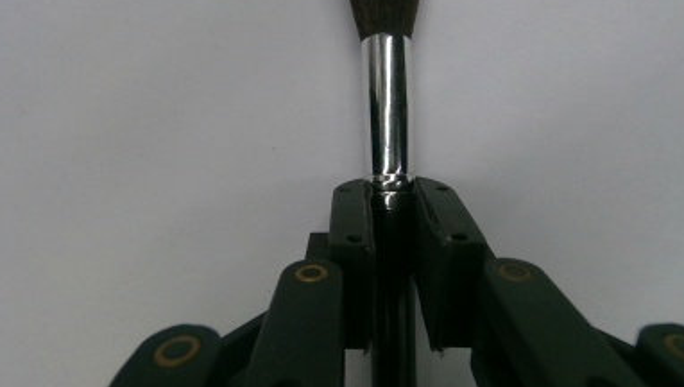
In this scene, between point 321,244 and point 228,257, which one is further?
point 228,257

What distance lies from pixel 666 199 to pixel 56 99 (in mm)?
181

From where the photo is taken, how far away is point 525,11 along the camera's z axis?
109mm

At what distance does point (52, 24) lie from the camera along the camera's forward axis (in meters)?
0.12

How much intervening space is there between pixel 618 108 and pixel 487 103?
36 millimetres

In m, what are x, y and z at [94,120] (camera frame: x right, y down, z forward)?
(-0.076, -0.022, 0.120)

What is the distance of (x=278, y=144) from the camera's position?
114 millimetres

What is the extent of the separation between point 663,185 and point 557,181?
28 mm

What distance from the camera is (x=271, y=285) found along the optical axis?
0.368 ft

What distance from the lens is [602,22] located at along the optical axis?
0.11m

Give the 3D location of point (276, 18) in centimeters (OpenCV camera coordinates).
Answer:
(-2.0, -5.2, 11.6)

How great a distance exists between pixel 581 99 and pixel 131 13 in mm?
136

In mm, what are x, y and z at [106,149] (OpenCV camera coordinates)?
(-71, -13, 119)

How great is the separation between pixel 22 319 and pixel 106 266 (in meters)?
0.03

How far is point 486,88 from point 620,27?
0.04 metres

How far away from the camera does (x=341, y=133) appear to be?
11.2cm

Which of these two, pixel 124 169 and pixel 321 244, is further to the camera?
pixel 124 169

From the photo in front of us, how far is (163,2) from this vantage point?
0.12 metres

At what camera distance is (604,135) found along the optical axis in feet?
0.35

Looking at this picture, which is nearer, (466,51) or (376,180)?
(376,180)

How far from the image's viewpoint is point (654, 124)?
104 mm
